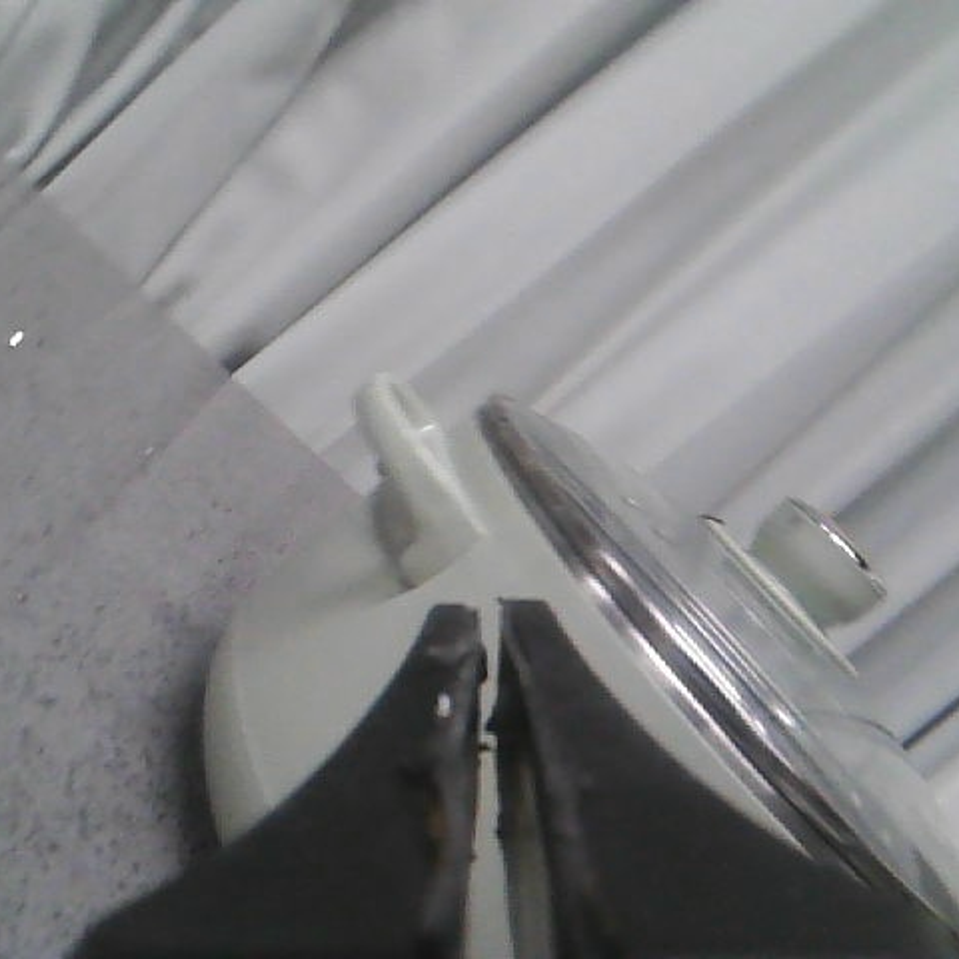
1. distance from camera to the lid at (x=728, y=662)?
A. 107.0 centimetres B. 50.7 centimetres C. 226.1 centimetres D. 24.0 centimetres
D. 24.0 centimetres
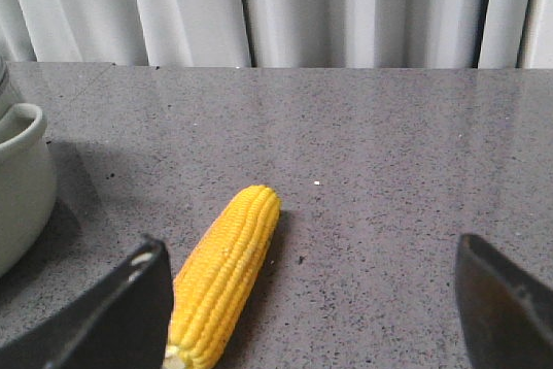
2. distance from camera to the corn at (x=223, y=277)?
A. 17.5 centimetres B. 32.8 centimetres
B. 32.8 centimetres
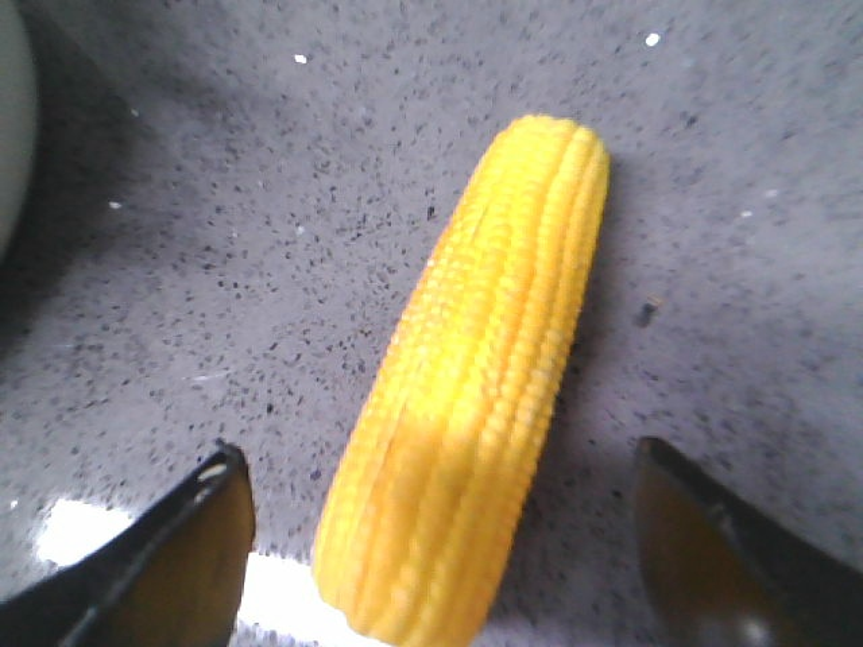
3. distance from camera to the cob at (x=472, y=391)?
A. 10.5 centimetres B. 17.0 centimetres
B. 17.0 centimetres
